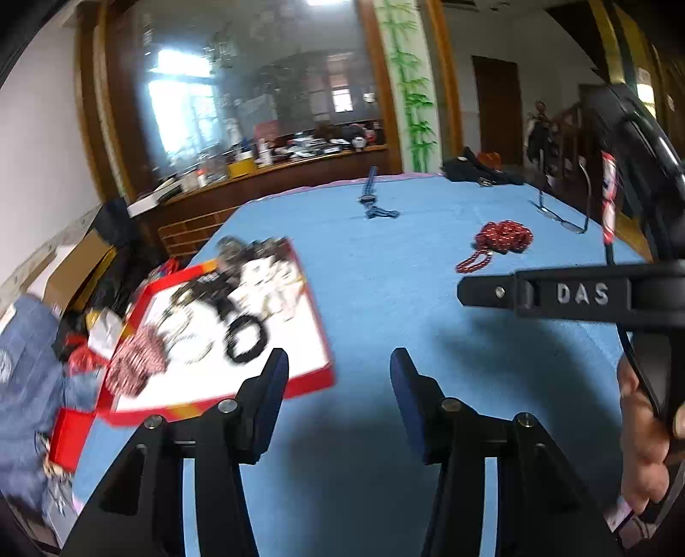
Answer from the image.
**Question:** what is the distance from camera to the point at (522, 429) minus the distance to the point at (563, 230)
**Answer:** Approximately -30.7 centimeters.

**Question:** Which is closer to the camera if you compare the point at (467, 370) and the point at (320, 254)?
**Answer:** The nearer one is the point at (467, 370).

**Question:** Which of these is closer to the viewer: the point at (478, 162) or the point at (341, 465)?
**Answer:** Pretty sure it's the point at (341, 465).

